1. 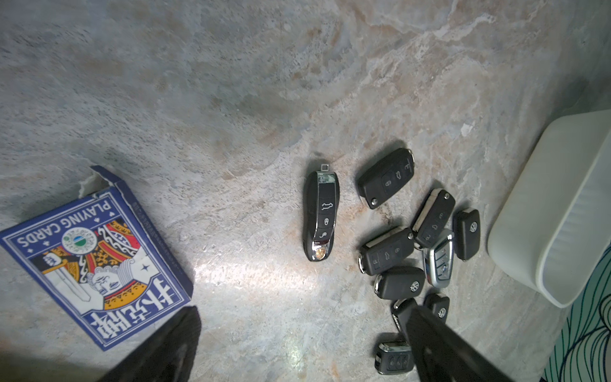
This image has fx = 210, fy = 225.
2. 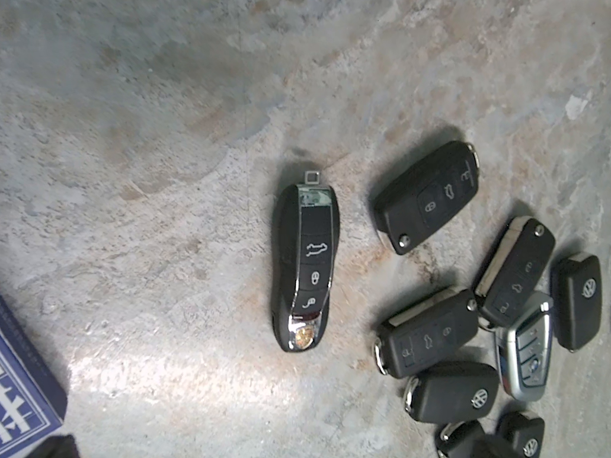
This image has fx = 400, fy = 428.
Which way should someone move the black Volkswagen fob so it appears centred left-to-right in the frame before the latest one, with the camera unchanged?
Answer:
Left
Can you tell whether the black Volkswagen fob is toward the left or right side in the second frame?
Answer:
Right
